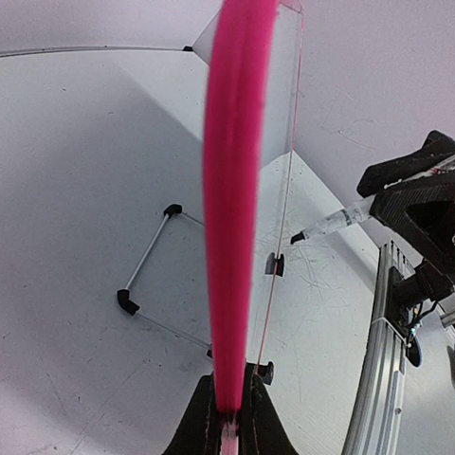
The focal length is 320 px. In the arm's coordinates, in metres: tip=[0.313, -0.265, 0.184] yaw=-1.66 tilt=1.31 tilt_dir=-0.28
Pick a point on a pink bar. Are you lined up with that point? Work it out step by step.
Pink bar: pixel (228, 237)
Spot straight below the gripper: (94, 429)
Offset right in the image: about -0.043 m (measured in the arm's xy plane; from this camera angle, the point appears right of the landing spot)
Offset up in the image: about -0.004 m
Image right, in the arm's axes = (cos(yaw), sin(yaw)) = (cos(-1.66), sin(-1.66)) = (-0.089, -0.996)
Image up, in the arm's axes = (-sin(yaw), cos(yaw)) = (0.996, -0.089)
Move = offset right * image right + offset up * image up = -0.043 * (-0.089, -0.996) + (-0.004) * (0.996, -0.089) = (0.000, 0.043) m
New position = tip + move = (0.313, -0.265) + (0.000, 0.043) = (0.313, -0.222) m
Length of the move = sqrt(0.000^2 + 0.043^2) = 0.043 m
Lined up (within 0.02 m)? 0.043 >= 0.02, so no
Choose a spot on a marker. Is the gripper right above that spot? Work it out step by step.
Marker: pixel (355, 213)
Spot straight below the gripper: (94, 429)
Offset right in the image: about 0.044 m
Offset up in the image: about 0.074 m
Image right, in the arm's axes = (cos(yaw), sin(yaw)) = (cos(-1.66), sin(-1.66)) = (-0.089, -0.996)
Image up, in the arm's axes = (-sin(yaw), cos(yaw)) = (0.996, -0.089)
Move = offset right * image right + offset up * image up = 0.044 * (-0.089, -0.996) + 0.074 * (0.996, -0.089) = (0.070, -0.050) m
New position = tip + move = (0.313, -0.265) + (0.070, -0.050) = (0.383, -0.315) m
Length of the move = sqrt(0.070^2 + (-0.050)^2) = 0.086 m
Lined up (within 0.02 m)? 0.086 >= 0.02, so no
